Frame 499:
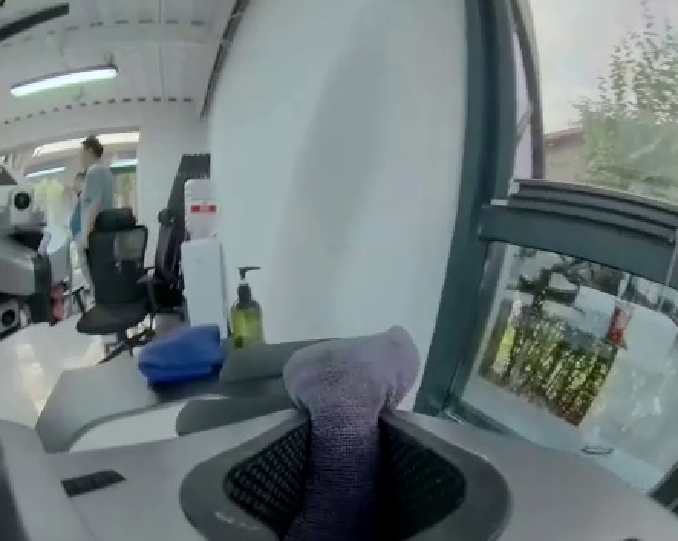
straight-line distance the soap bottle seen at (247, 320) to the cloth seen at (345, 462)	372 mm
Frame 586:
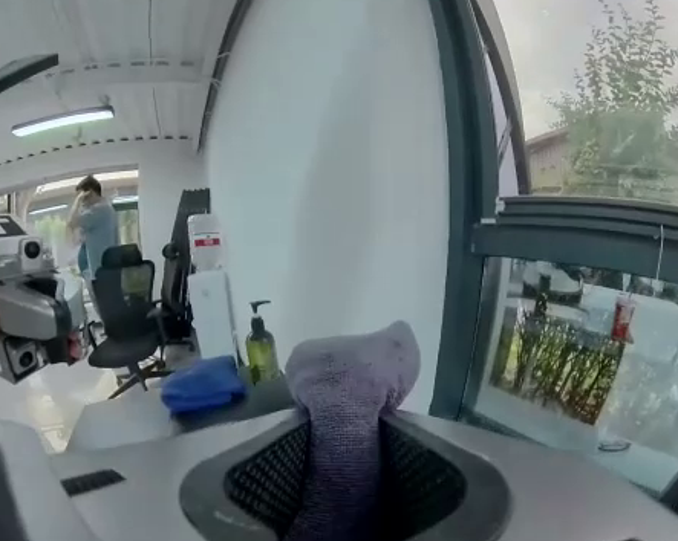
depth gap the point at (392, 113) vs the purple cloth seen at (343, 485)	362 mm
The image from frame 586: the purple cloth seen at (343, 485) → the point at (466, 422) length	758 mm
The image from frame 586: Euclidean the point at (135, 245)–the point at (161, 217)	1705 mm
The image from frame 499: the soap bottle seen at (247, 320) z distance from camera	410 mm
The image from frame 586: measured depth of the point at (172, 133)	2694 mm
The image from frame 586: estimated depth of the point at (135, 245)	1514 mm
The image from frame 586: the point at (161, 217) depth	2846 mm
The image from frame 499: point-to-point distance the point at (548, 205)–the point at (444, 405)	631 mm
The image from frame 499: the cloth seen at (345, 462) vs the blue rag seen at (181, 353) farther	the blue rag
